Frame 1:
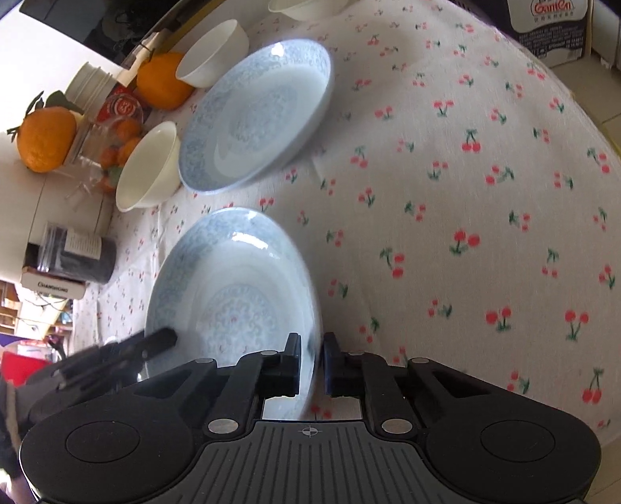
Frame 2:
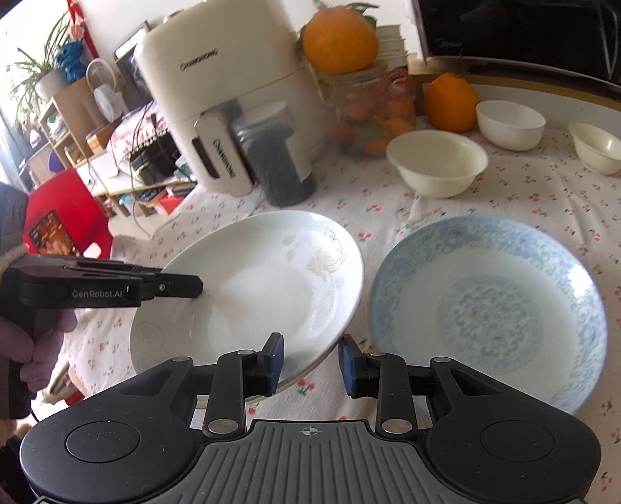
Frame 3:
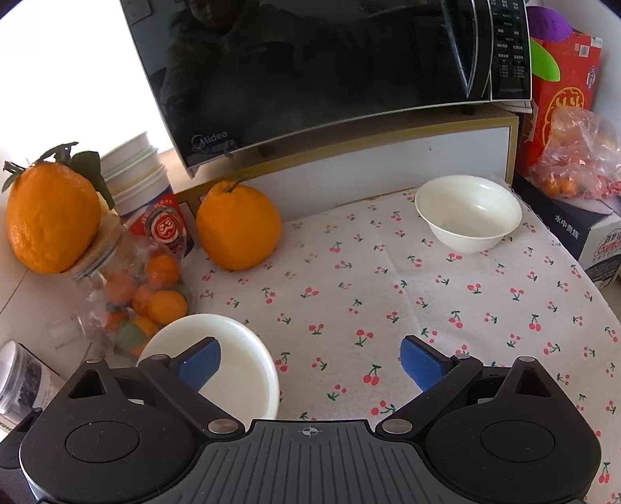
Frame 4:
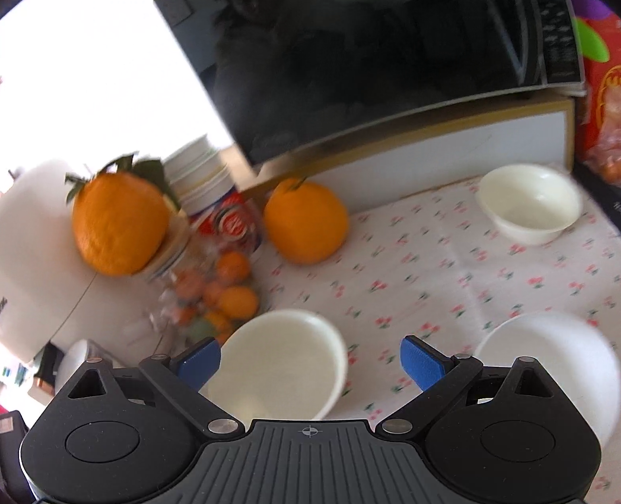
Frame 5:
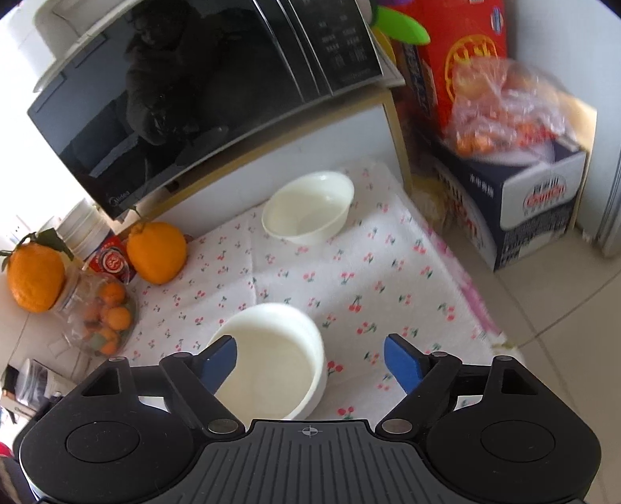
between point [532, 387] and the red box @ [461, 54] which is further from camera My answer is the red box @ [461, 54].
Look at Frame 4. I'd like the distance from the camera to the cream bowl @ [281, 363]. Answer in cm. The camera is 27.0 centimeters from the cream bowl @ [281, 363].
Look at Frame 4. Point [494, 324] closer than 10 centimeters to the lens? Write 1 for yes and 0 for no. 0
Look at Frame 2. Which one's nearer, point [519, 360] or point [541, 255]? That's point [519, 360].
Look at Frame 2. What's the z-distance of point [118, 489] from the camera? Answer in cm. Somewhere near 3.0 centimeters.
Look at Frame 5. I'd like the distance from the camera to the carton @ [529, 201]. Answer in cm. That's 44.1 centimeters.
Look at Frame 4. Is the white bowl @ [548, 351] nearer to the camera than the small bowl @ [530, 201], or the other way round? Pretty sure it's the white bowl.
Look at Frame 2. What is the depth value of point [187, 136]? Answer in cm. 39.3 centimeters, roughly.
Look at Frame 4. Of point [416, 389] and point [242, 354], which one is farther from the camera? Point [242, 354] is the farther one.
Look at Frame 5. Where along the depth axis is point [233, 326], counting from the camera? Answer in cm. That's 26.8 centimeters.
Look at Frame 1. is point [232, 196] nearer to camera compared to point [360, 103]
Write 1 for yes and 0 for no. 0
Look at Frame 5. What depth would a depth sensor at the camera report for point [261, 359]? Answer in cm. The camera is 28.1 centimeters from point [261, 359].
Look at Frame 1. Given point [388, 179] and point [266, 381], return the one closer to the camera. Point [266, 381], I think.
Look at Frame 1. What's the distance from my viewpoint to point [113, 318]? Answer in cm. About 34.8 centimeters.
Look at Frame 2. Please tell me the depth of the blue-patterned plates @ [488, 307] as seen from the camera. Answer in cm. 19.5 centimeters, roughly.
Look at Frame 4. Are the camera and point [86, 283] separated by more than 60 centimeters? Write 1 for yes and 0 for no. 0
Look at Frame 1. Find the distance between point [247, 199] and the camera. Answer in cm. It's 25.0 centimeters away.
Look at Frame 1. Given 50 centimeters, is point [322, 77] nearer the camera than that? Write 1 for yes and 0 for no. 1
